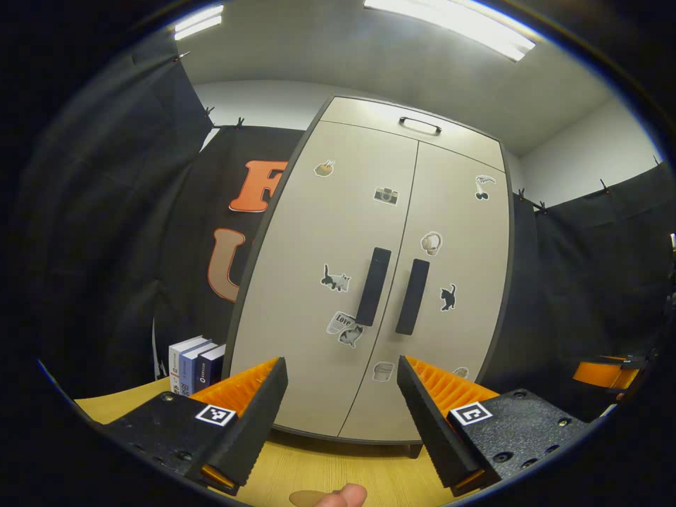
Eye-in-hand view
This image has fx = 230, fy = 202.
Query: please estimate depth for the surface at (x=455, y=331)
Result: 36.1 cm
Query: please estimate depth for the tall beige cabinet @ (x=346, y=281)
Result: 37.8 cm
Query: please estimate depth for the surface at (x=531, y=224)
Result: 86.5 cm
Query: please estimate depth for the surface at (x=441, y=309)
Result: 37.2 cm
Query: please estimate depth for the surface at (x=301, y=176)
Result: 41.9 cm
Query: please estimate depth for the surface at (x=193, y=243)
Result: 79.9 cm
